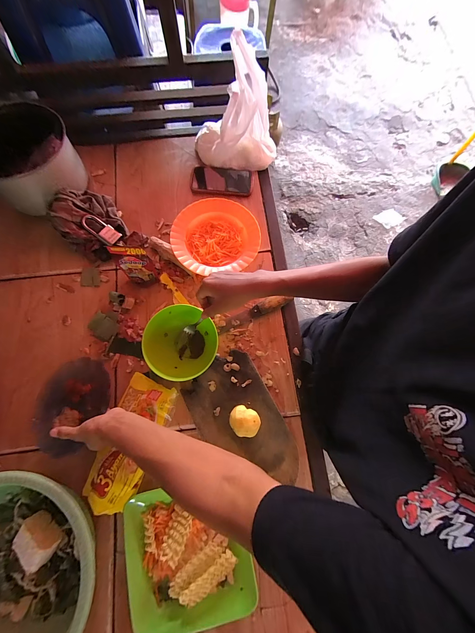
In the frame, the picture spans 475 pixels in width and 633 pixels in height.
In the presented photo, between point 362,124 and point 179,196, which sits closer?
point 179,196

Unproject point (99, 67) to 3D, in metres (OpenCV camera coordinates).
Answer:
(-0.315, -0.565, 0.541)

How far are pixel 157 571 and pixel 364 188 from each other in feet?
7.455

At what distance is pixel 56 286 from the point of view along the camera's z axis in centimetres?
59.5

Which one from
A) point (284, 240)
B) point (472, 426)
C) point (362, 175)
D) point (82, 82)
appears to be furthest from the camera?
point (362, 175)

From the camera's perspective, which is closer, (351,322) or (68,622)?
(351,322)

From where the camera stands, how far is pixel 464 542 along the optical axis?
0.130m

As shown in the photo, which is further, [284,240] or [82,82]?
[284,240]

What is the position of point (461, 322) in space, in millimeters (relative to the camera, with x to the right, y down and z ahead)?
(173, 5, 184)

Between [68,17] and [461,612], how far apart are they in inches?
43.18

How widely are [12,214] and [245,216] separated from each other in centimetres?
62.0

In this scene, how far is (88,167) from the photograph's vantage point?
2.165ft

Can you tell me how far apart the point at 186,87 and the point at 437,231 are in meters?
0.698

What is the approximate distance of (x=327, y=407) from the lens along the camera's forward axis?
1.268 feet

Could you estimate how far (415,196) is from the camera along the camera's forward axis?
5.885 feet

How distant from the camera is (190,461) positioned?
287 millimetres

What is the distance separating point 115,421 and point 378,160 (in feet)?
8.153

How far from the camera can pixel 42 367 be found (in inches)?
21.62

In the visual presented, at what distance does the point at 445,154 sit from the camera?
1966 mm

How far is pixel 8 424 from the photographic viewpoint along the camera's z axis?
513mm

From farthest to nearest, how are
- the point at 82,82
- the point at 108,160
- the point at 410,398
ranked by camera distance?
1. the point at 108,160
2. the point at 82,82
3. the point at 410,398

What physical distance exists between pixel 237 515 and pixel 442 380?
20.8cm

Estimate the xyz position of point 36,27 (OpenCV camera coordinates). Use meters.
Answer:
(-0.499, -0.716, 0.590)
